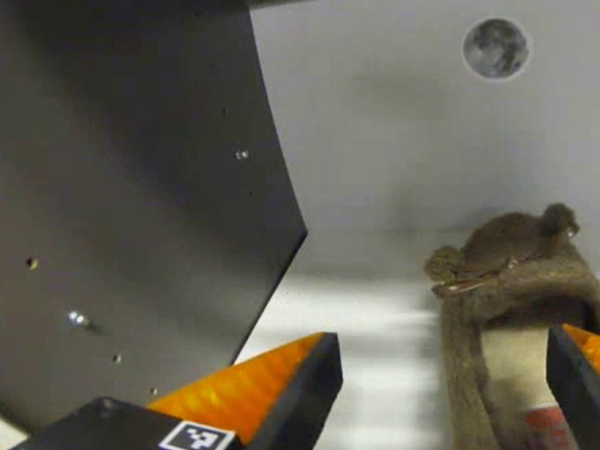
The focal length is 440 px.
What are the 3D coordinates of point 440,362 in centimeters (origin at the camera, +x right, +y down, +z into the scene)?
(7.1, 8.9, 22.1)

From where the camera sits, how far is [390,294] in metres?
0.278

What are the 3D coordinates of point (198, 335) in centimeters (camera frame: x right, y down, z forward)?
(-5.9, 7.0, 23.1)

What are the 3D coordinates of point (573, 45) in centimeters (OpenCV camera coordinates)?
(15.4, -11.5, 19.1)

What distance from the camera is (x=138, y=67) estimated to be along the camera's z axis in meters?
0.180

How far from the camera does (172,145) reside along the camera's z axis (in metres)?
0.212

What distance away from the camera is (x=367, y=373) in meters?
0.230

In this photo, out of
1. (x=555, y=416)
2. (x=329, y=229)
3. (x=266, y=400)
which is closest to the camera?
(x=266, y=400)

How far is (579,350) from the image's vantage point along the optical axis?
0.113m

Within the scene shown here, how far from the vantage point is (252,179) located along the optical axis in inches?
11.21

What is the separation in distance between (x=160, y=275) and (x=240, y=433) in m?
0.125

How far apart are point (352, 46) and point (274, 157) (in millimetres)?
107

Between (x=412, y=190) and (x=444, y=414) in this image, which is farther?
(x=412, y=190)

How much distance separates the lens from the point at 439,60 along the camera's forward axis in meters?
0.229

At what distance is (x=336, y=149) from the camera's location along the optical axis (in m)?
0.298

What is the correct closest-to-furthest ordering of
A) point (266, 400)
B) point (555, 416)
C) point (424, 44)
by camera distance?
point (266, 400) → point (555, 416) → point (424, 44)

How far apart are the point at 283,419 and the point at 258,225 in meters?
0.200

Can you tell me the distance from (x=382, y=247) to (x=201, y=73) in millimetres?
188

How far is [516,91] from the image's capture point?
0.735ft

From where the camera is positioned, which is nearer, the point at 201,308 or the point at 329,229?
the point at 201,308

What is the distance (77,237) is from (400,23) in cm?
21.3

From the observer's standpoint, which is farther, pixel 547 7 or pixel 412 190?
pixel 412 190

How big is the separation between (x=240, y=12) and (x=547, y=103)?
0.681ft
